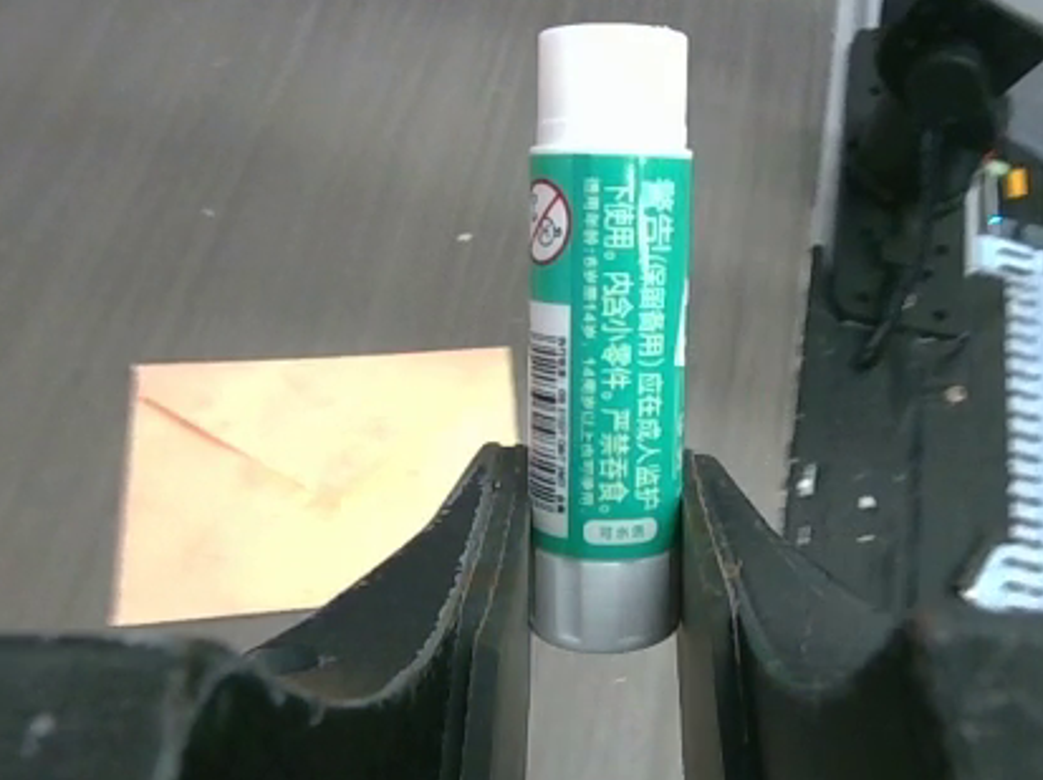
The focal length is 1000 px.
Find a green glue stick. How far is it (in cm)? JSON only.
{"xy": [609, 193], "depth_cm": 11.0}
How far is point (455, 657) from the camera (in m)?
0.077
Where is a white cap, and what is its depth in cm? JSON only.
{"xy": [609, 74], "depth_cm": 11.0}
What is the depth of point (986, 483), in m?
0.455
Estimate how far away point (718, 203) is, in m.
0.513
